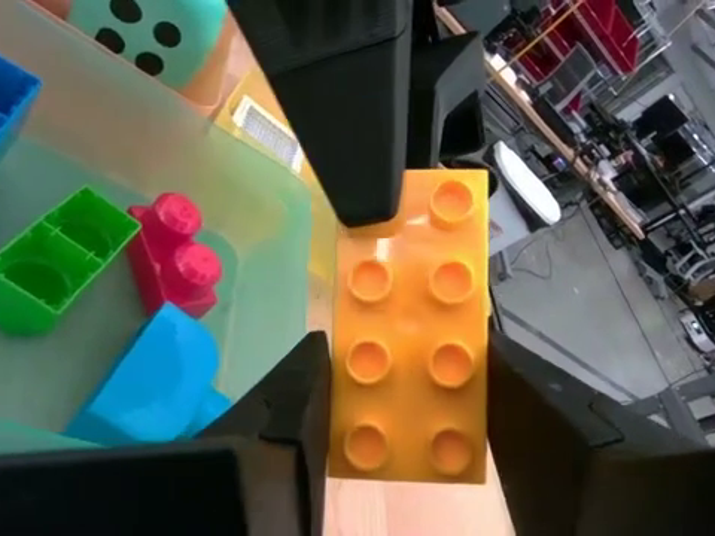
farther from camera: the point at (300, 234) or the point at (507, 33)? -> The point at (507, 33)
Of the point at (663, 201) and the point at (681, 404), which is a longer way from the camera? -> The point at (663, 201)
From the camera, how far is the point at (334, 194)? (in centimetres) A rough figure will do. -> Approx. 10 centimeters
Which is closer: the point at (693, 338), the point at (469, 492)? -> The point at (469, 492)
